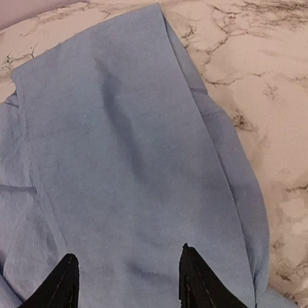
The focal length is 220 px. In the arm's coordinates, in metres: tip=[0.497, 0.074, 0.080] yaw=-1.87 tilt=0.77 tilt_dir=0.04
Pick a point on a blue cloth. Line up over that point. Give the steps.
Blue cloth: at (115, 147)
Spot straight below the gripper: (150, 244)
Gap right in the image ~ -0.025 m
Gap up in the image ~ 0.074 m
Image right, in the arm's axes = (cos(yaw), sin(yaw)) = (cos(-1.87), sin(-1.87)) = (-0.295, -0.956)
Image up, in the arm's axes = (-sin(yaw), cos(yaw)) = (0.956, -0.295)
Move = gap right * image right + gap up * image up = -0.025 * (-0.295, -0.956) + 0.074 * (0.956, -0.295) = (0.078, 0.002) m
Goal = tip + move = (0.497, 0.074) + (0.078, 0.002) = (0.575, 0.076) m
Distance to move = sqrt(0.078**2 + 0.002**2) = 0.078 m
Lined up before moving (within 0.02 m)? 0.078 >= 0.02, so no
